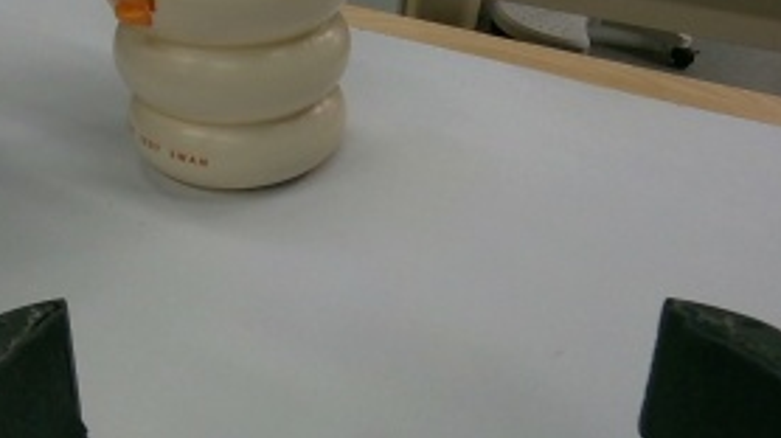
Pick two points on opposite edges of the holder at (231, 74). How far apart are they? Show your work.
Actual size ≈ 9.3 cm
Edges: (119, 68), (344, 68)
Apparent size = 344 − 119 = 225 px
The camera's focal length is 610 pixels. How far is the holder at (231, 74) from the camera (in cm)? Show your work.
Distance from the camera = focal length × actual size / apparent size = 610 × 9.3 / 225 = 25.2 cm
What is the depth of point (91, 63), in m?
0.376
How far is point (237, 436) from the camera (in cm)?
18.4
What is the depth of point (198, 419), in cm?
18.8
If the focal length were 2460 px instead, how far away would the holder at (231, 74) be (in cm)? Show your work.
Distance from the camera = focal length × actual size / apparent size = 2460 × 9.3 / 225 = 101.7 cm
